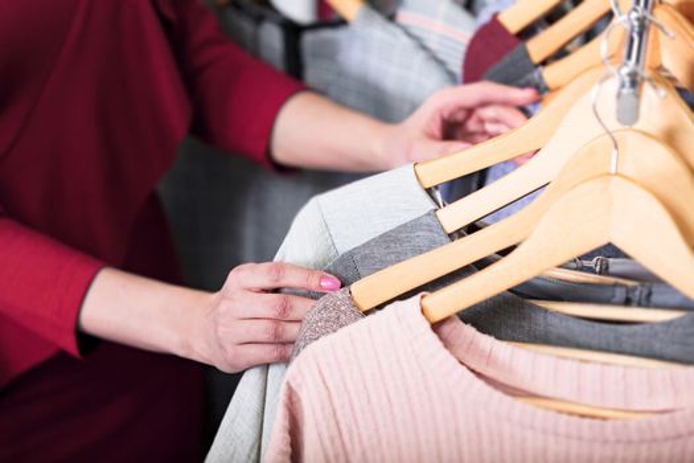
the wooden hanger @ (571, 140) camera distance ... 133.1 cm
